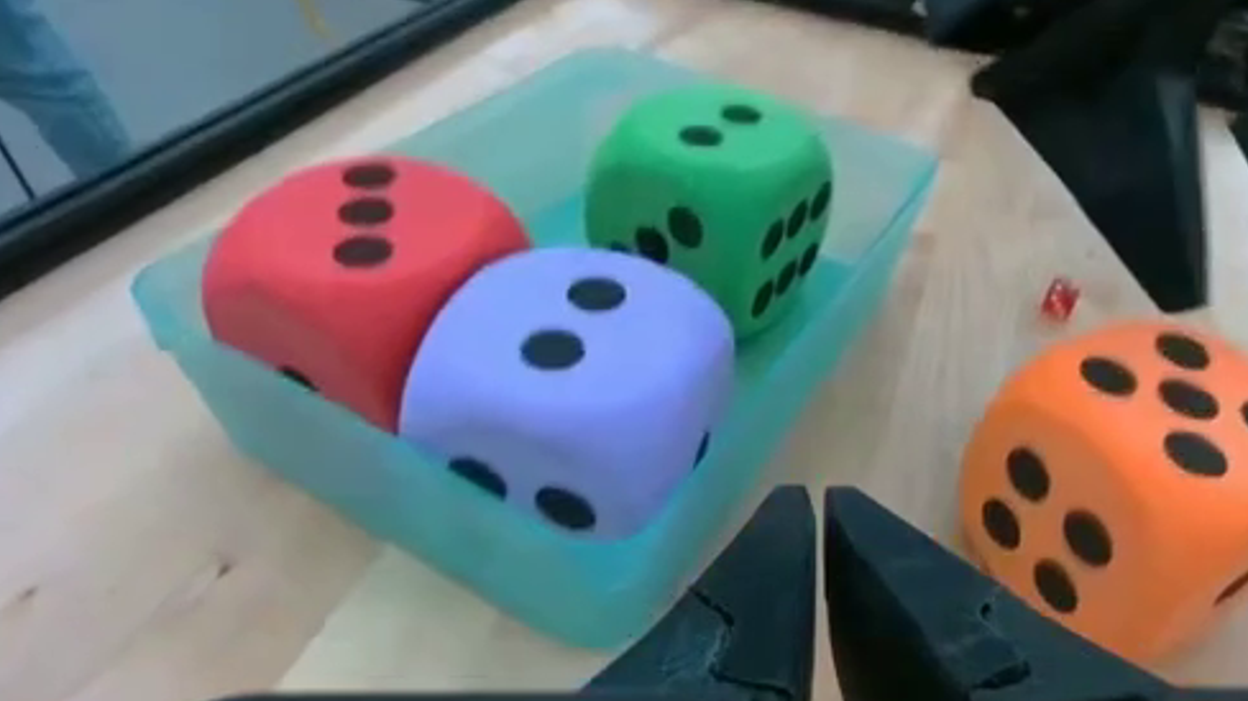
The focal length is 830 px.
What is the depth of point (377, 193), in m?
0.27
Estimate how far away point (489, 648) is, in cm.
24.3
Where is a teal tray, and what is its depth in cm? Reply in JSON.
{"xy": [221, 387], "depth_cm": 25.4}
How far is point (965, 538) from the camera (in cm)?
29.3
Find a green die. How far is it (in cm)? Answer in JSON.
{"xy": [712, 182], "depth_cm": 30.1}
